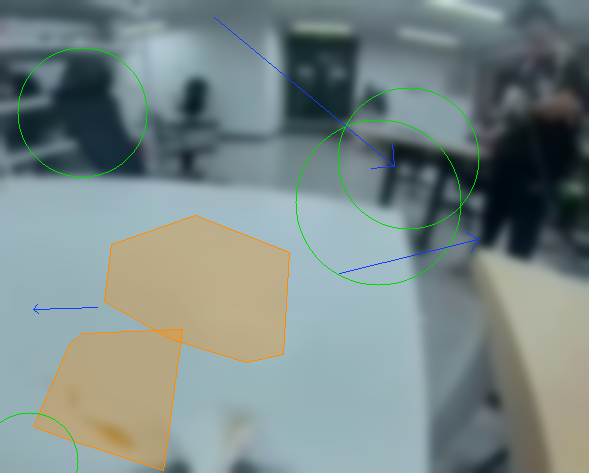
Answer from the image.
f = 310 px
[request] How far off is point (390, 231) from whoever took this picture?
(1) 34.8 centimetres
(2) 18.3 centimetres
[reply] (1)
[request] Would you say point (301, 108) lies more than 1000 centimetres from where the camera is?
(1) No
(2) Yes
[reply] (1)
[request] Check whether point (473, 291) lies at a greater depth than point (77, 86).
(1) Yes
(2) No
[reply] (1)
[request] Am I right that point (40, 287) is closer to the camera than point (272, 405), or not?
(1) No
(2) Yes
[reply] (1)
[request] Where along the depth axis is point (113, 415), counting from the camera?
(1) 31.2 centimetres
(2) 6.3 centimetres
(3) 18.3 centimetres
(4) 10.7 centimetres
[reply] (4)
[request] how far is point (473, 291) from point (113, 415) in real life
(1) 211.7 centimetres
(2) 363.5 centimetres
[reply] (1)
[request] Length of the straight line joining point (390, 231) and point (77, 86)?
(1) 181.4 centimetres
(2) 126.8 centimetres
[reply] (2)
